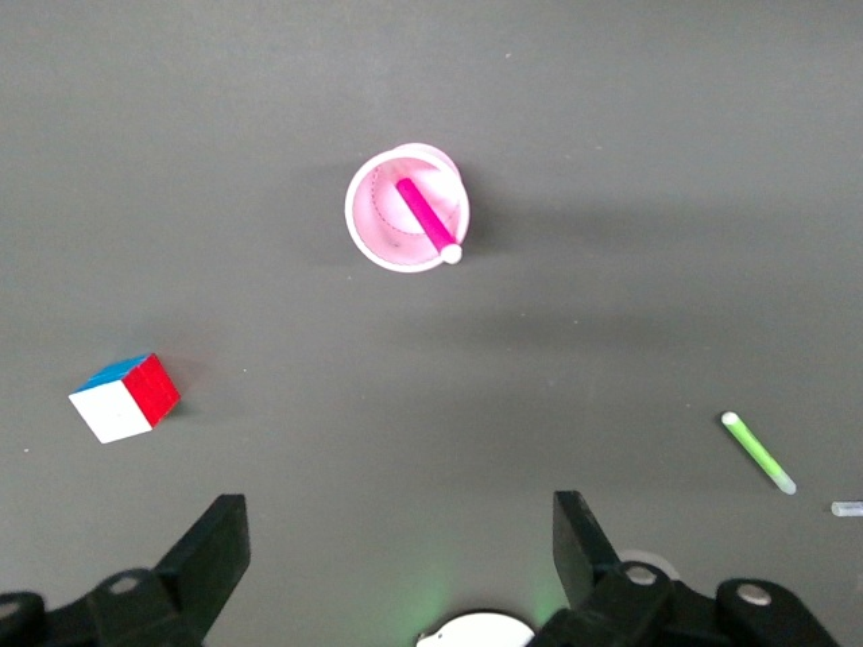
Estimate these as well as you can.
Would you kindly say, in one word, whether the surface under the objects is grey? Yes
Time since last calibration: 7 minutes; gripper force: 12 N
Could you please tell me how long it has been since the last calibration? It has been 7 minutes since the last calibration.
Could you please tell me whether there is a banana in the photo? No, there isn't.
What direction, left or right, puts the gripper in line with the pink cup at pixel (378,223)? left
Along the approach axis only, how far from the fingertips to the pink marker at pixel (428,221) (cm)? around 24.0 cm
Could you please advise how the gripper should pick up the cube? Grip it gently but firmly on two opposite faces and lift it straight up.
